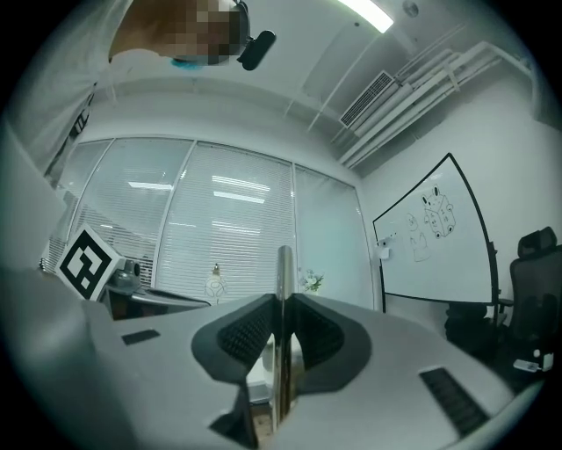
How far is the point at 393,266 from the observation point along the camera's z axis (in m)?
1.068

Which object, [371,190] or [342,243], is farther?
[371,190]

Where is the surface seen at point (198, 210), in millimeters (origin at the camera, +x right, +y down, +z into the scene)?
(-645, -121, 907)

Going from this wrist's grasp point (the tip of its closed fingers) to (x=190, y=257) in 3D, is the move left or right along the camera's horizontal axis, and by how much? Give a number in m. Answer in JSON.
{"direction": "left", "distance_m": 0.628}

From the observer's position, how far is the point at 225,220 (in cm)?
97.4

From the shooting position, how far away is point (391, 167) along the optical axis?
1436mm

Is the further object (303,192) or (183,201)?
(303,192)

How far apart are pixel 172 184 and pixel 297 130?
1.715 m

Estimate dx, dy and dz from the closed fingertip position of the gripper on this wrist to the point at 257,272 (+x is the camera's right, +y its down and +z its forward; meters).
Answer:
(-0.179, 0.296, 0.846)

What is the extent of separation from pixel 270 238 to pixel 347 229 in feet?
3.032

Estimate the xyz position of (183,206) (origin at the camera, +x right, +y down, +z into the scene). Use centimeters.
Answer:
(-75.8, -15.5, 86.6)

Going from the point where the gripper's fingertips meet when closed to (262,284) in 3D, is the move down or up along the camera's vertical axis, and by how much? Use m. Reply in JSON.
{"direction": "down", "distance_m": 0.380}

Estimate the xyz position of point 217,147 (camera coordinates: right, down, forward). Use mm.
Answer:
(-648, -787, 1124)

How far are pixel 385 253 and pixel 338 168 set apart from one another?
1.292 metres

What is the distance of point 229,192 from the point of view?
105.0 cm

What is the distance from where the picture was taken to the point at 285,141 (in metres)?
1.489

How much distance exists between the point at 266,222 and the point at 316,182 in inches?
32.42

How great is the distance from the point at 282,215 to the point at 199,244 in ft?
2.329

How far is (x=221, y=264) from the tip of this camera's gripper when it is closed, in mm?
901

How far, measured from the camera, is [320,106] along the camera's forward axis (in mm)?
1423

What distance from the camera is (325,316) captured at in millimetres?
67

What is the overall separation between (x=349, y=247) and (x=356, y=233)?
256 millimetres

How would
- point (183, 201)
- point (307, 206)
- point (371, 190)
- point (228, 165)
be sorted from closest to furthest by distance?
point (183, 201), point (228, 165), point (307, 206), point (371, 190)

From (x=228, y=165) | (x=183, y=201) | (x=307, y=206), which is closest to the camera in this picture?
(x=183, y=201)

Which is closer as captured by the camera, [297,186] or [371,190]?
[297,186]

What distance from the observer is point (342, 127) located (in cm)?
177.0

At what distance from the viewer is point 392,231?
109.1cm
